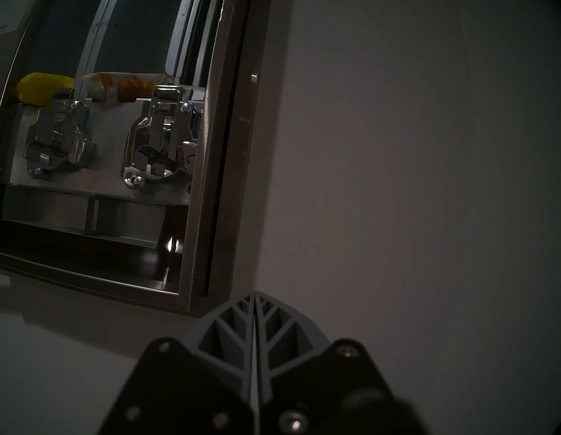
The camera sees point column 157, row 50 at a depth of 25 centimetres.
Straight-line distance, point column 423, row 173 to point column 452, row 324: 17 centimetres.
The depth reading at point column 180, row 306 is 21 centimetres.
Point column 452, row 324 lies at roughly 27 centimetres from the camera.
